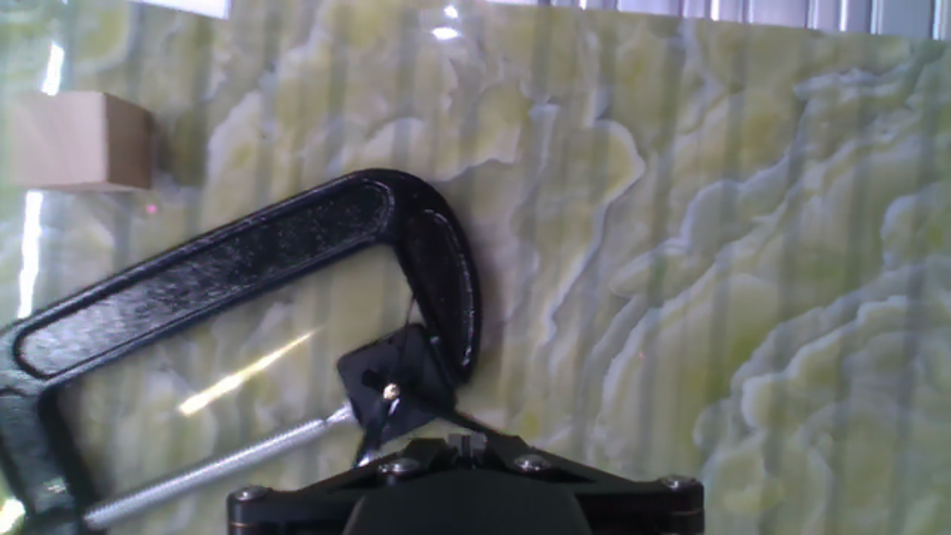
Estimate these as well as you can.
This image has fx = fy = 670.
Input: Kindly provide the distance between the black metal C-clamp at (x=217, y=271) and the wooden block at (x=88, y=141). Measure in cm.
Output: 9.1 centimetres
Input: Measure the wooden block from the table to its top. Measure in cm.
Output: 4.8 centimetres
